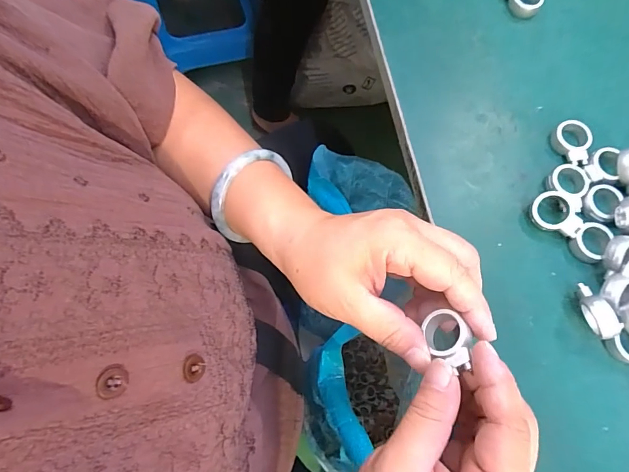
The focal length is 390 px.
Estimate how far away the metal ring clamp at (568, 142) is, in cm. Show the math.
Edges: (574, 119), (574, 164)
Real span ~ 3.2 cm
Span in the image = 164 - 119 = 45 px
Distance = focal length * real span / span in the image = 390 * 3.2 / 45 = 27.7 cm
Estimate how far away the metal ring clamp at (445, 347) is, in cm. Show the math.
Edges: (453, 310), (453, 370)
Real span ~ 3.1 cm
Span in the image = 370 - 310 = 60 px
Distance = focal length * real span / span in the image = 390 * 3.1 / 60 = 20.1 cm
